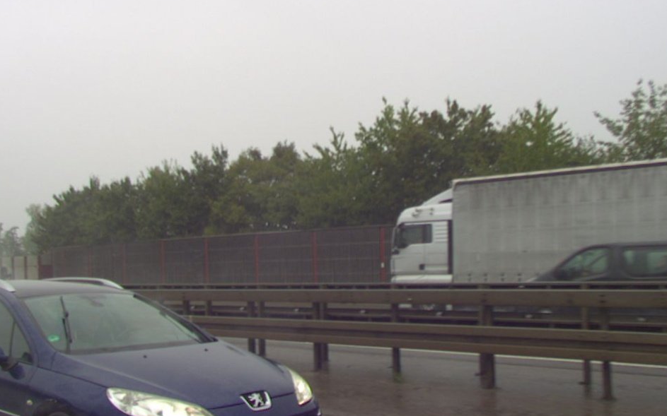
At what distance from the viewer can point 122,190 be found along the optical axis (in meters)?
46.4

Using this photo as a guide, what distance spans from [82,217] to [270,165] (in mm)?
14171

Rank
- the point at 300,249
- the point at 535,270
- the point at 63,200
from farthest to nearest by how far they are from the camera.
the point at 63,200, the point at 300,249, the point at 535,270

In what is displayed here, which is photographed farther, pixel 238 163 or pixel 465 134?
pixel 238 163

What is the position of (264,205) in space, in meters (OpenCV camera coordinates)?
(-4.07, -0.13, 41.07)

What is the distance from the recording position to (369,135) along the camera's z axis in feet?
123

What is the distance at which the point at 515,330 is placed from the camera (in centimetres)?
788

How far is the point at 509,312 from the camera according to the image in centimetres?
964

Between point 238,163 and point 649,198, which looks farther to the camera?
point 238,163

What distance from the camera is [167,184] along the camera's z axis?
150 feet

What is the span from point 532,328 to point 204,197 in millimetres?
36492

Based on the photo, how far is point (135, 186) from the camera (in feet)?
158

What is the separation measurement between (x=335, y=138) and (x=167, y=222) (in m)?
13.5

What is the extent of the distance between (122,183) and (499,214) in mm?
33084

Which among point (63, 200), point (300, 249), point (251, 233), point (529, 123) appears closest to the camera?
point (529, 123)

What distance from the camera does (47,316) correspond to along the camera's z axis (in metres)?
7.14

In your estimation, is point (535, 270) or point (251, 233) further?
point (251, 233)

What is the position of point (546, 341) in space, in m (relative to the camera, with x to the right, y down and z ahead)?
(2.29, 1.41, 7.76)

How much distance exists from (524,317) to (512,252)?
429 inches

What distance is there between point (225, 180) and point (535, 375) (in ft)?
121

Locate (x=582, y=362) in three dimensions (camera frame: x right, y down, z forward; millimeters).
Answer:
(2630, 1604, 7604)

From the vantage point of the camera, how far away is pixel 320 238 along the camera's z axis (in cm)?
3479

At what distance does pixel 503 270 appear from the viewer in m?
20.2
